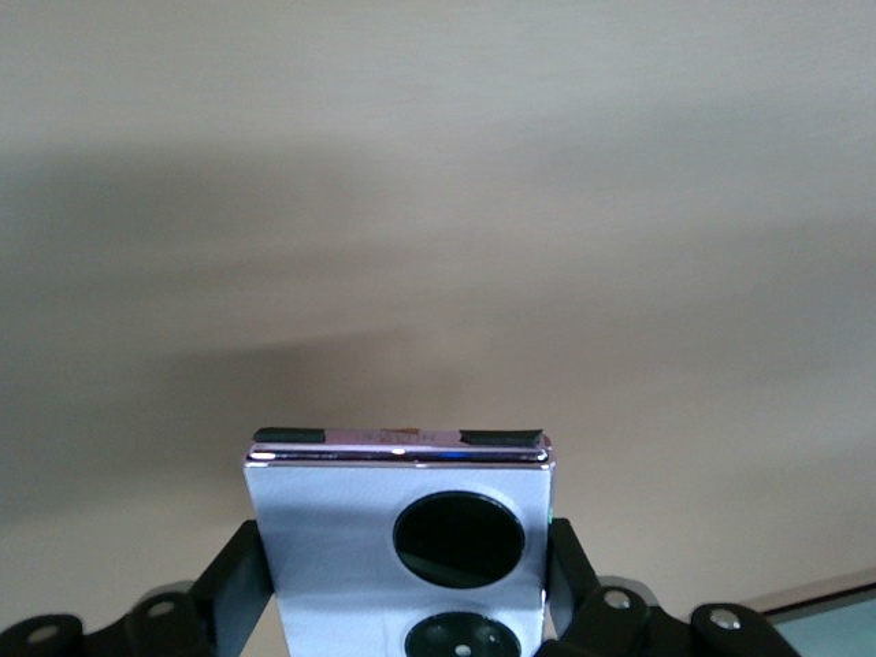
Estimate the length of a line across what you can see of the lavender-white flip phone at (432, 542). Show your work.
Actual size ≈ 7.1 cm
Endpoints: (264, 542), (546, 542)
Size in pixels = 546 − 264 = 282 px
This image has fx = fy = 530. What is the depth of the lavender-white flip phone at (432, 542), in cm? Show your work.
Distance from the camera = focal length × actual size ÷ size in pixels = 530 × 7.1 ÷ 282 = 13.3 cm
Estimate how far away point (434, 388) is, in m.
0.258
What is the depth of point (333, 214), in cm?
21.9
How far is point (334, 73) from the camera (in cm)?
20.0
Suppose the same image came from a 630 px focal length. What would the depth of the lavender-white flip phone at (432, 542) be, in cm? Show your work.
Distance from the camera = focal length × actual size ÷ size in pixels = 630 × 7.1 ÷ 282 = 15.9 cm
